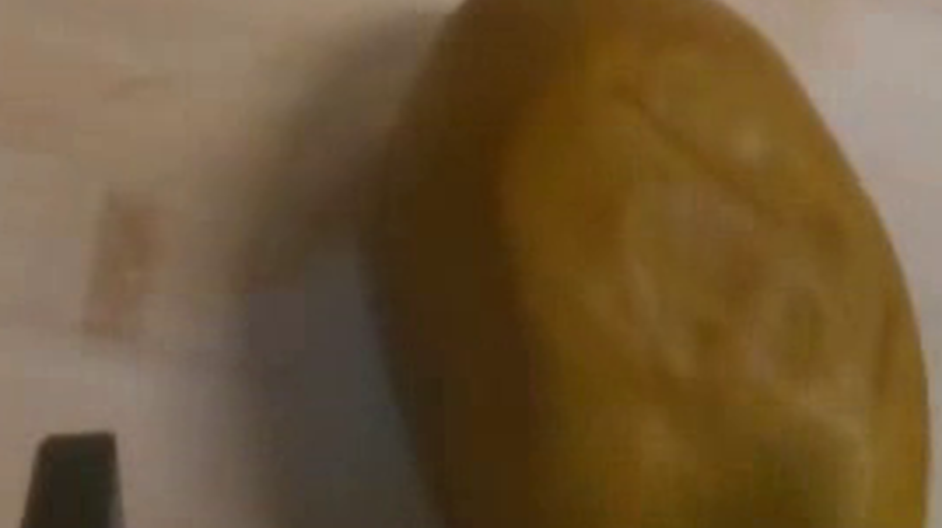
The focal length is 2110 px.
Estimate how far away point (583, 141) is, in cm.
22.3
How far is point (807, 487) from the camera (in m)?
0.214
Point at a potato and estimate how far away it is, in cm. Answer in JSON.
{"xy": [667, 333], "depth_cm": 21.6}
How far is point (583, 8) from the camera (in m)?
0.234
